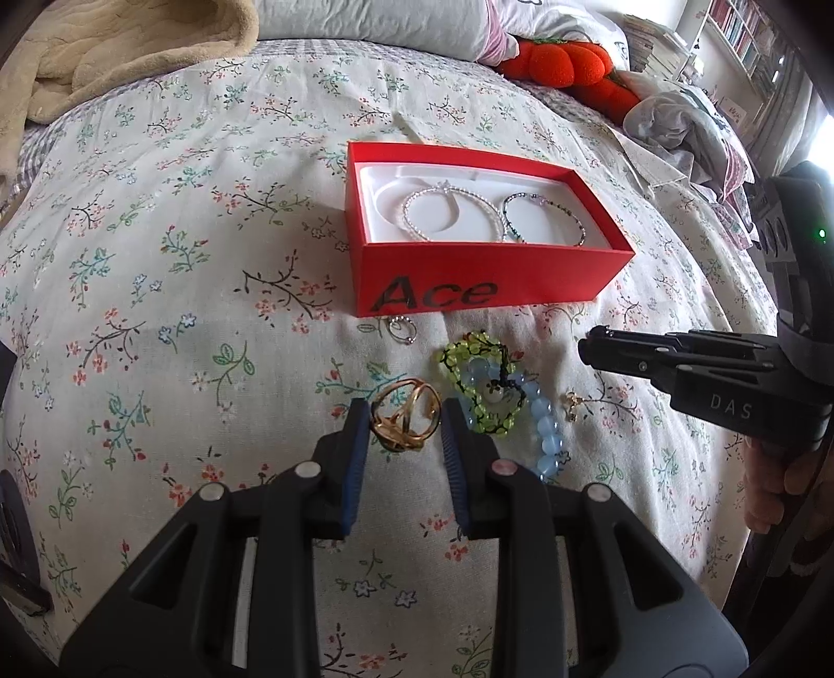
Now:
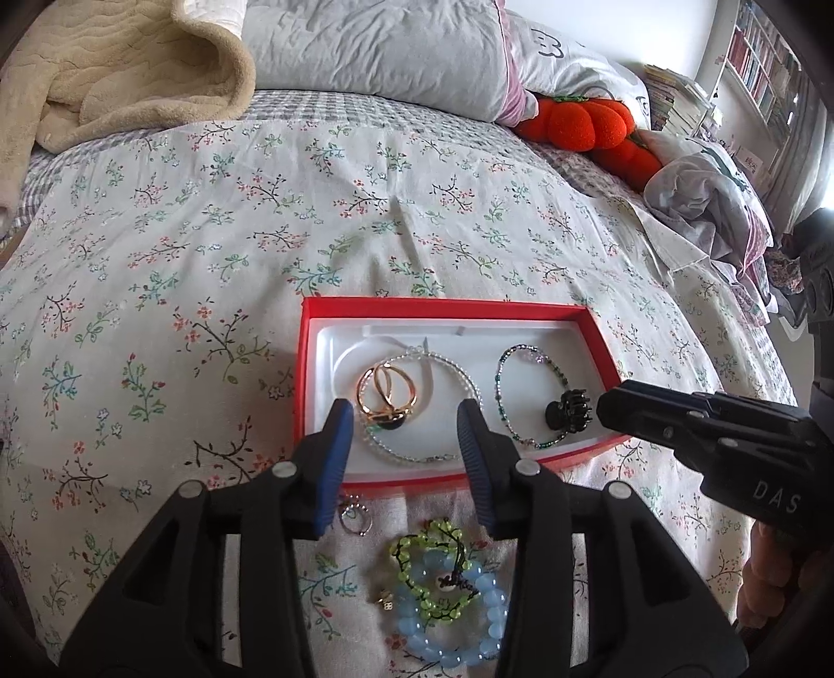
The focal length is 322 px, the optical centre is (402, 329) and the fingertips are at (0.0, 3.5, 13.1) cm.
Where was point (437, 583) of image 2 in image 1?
[486, 389]
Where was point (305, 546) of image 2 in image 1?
[356, 358]
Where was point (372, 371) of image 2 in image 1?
[407, 199]
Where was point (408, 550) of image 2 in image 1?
[454, 354]
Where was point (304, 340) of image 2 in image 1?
[352, 175]
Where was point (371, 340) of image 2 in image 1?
[402, 180]
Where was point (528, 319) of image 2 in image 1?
[528, 174]
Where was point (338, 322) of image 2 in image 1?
[375, 164]
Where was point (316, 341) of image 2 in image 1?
[360, 177]
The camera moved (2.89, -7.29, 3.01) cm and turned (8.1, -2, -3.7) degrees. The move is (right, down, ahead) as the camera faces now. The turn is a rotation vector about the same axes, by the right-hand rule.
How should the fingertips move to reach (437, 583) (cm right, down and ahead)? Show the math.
Same point in image 1: (486, 389)
Lens distortion: too large to triangulate
Estimated depth ≈ 12.6 cm
Right of the camera ≈ 1.8 cm
Down from the camera ≈ 13.0 cm
Offset = (right, down, depth) − fingertips = (1.8, 13.0, 12.6) − (0.0, 3.5, 13.1) = (1.8, 9.5, -0.5) cm
If I closed now, would that point be between the fingertips? no
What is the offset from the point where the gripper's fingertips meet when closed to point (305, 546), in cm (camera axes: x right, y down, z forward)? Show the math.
Same point in image 1: (356, 358)
Lens distortion: too large to triangulate
Estimated depth ≈ 12.8 cm
Right of the camera ≈ -4.9 cm
Down from the camera ≈ 10.9 cm
Offset = (right, down, depth) − fingertips = (-4.9, 10.9, 12.8) − (0.0, 3.5, 13.1) = (-4.9, 7.4, -0.3) cm
If I closed now, would that point be between the fingertips? no
